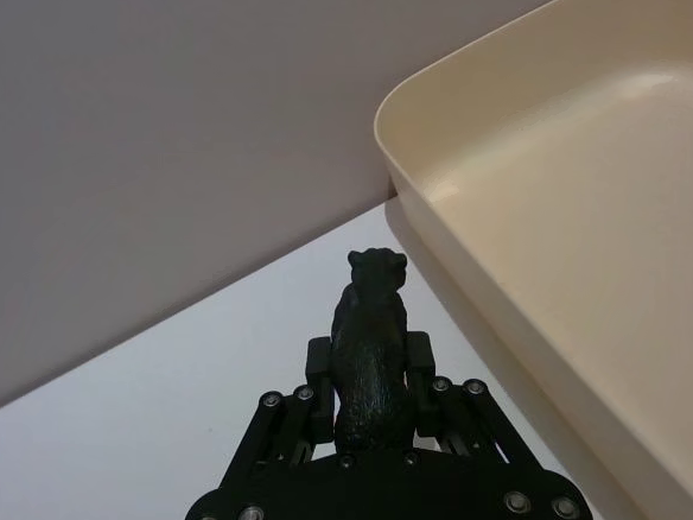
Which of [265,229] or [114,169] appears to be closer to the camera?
[114,169]

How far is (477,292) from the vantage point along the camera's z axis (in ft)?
0.755

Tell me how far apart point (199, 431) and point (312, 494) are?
0.511 feet

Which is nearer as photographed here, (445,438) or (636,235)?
(445,438)

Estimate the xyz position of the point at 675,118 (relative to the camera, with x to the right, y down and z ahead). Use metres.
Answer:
(0.219, -0.094, 0.310)

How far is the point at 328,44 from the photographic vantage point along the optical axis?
232 millimetres

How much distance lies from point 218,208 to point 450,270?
0.443 feet

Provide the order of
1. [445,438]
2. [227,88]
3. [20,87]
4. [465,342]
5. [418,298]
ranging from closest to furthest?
1. [445,438]
2. [20,87]
3. [227,88]
4. [465,342]
5. [418,298]

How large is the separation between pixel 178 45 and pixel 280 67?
0.048 meters

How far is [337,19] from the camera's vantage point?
0.226 m

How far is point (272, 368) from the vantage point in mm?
261

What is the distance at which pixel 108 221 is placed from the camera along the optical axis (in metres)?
0.240

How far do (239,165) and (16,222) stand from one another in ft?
0.361

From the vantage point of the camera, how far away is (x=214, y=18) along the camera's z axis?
202mm

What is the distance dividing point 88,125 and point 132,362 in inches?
5.48

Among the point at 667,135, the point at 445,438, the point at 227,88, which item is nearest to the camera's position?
the point at 445,438

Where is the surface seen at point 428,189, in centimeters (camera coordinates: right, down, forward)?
(5.3, -4.5, 29.9)

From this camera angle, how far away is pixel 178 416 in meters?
0.250

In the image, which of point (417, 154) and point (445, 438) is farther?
point (417, 154)

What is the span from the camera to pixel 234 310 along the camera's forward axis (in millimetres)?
287

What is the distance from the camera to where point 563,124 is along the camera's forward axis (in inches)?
12.47

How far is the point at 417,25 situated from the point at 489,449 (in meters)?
0.210

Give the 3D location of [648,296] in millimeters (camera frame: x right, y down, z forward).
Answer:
(155, 19, 237)
